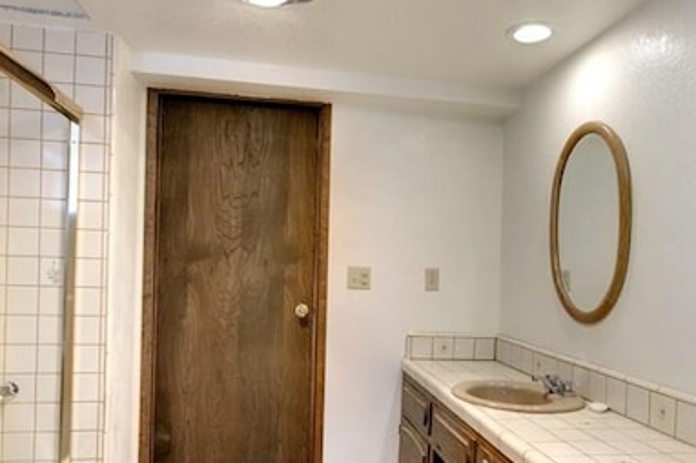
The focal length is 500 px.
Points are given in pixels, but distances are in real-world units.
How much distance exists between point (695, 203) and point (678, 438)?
656 mm

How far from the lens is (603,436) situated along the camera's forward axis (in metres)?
1.32

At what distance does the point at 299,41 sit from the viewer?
2073mm

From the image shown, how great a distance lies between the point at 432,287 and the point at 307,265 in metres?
0.67

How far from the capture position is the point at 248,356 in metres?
2.54

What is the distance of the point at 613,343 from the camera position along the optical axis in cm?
165

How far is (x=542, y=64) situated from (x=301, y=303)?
1590 millimetres

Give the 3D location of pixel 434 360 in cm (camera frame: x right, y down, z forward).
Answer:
(45, 67, 252)

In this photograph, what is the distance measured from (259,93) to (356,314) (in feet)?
3.86

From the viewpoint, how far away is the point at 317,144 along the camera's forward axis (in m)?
2.65

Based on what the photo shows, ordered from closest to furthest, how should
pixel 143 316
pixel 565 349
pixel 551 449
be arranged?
pixel 551 449
pixel 565 349
pixel 143 316

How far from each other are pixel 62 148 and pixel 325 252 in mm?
1198

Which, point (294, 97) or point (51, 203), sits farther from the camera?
point (294, 97)

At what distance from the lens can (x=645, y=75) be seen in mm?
1590

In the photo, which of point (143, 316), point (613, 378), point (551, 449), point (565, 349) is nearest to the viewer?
point (551, 449)

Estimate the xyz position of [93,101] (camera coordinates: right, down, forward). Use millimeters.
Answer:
(-1022, -516, 2124)

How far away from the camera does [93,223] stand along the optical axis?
209cm

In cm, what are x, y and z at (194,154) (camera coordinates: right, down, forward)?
(-76, -38, 257)

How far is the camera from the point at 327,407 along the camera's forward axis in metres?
2.48

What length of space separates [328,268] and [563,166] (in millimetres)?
1189

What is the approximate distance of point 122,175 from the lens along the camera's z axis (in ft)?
7.29

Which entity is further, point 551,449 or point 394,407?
point 394,407

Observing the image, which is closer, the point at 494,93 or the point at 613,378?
the point at 613,378
